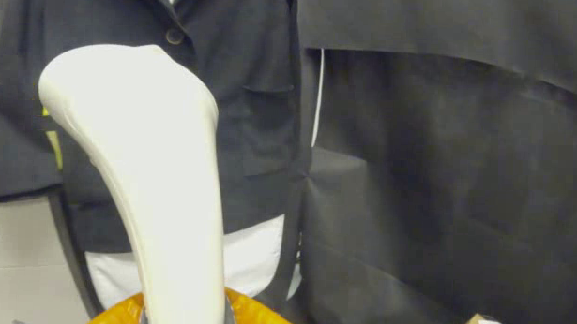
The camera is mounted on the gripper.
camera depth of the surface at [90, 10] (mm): 205
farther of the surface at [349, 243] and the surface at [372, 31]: surface at [349, 243]
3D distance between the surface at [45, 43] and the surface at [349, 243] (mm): 1052
